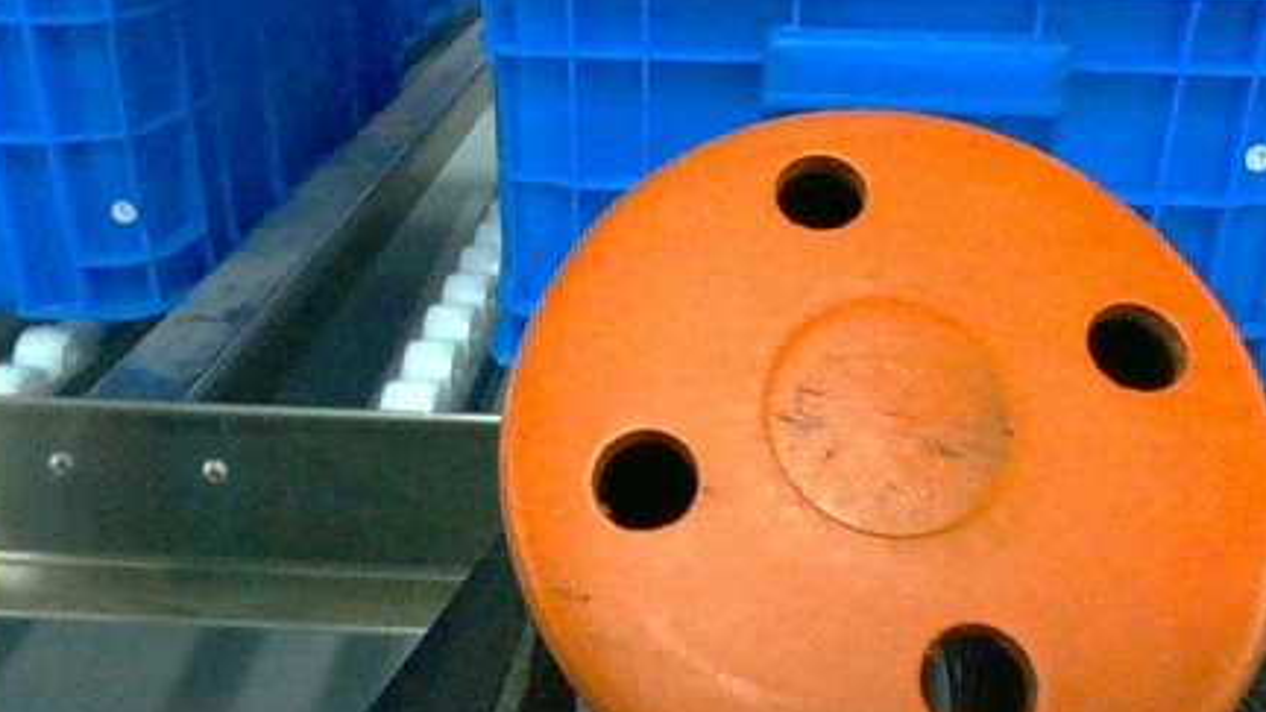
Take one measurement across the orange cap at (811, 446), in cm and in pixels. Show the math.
True size ~ 4.5 cm
Edges: (538, 310), (1256, 669)
Size in pixels = sqrt((1256 - 538)**2 + (669 - 310)**2) = 803 px
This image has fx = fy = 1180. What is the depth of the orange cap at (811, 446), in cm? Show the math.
Distance from the camera = focal length * true size / size in pixels = 1180 * 4.5 / 803 = 6.6 cm
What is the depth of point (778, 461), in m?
0.07
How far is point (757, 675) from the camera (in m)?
0.06
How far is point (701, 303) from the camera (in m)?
0.07
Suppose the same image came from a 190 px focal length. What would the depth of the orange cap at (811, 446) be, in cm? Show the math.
Distance from the camera = focal length * true size / size in pixels = 190 * 4.5 / 803 = 1.1 cm
